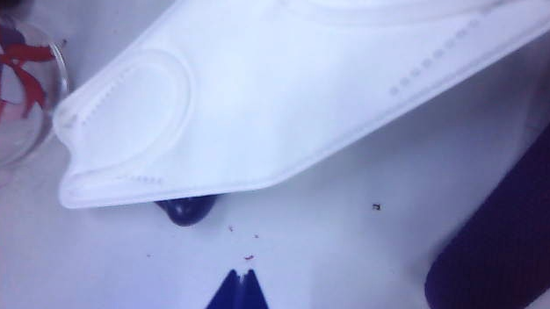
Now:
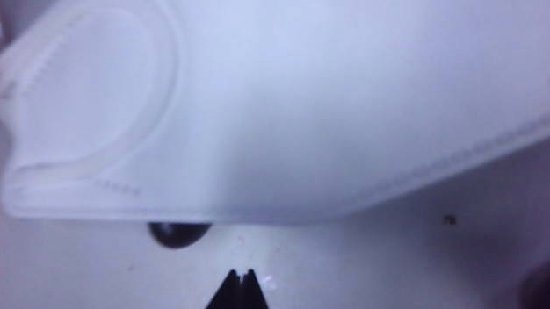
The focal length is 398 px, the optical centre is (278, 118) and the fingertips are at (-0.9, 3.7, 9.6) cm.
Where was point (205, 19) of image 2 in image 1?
[209, 68]
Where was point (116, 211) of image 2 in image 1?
[146, 195]
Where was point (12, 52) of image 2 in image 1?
[76, 95]
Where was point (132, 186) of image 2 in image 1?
[157, 176]
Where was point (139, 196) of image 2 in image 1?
[162, 182]
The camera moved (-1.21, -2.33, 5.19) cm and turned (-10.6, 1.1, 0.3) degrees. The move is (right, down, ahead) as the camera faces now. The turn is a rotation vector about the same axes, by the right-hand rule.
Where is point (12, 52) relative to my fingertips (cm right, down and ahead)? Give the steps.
Match in image 1: (76, 95)
Lens distortion: small
Without the rotation = (76, 95) rotated by (10.6, -1.1, -0.3) degrees = (60, 20)
Disparity in x = 60 - 12 = 48 px
Pixels from centre = 60 - 278 = -218 px
Depth = (focal length · move right - pixels from centre · move ahead) / disparity = (398 · (-1.21) - (-218) · 5.19) / 48 = (-481.58 - (-1131.42)) / 48 = 649.84 / 48 = 13.5 cm
Right of the camera = (x - centre x) · depth / focal length = (12 - 278) · 13.5 / 398 = -9.0 cm
Down from the camera = (y - centre y) · depth / focal length = (52 - 118) · 13.5 / 398 = -2.2 cm
From the fingertips = (right, down, depth) - fingertips = (-9.0, -2.2, 13.5) - (-0.9, 3.7, 9.6) = (-8.1, -5.9, 3.9) cm
Is that point where the fingertips would close? no
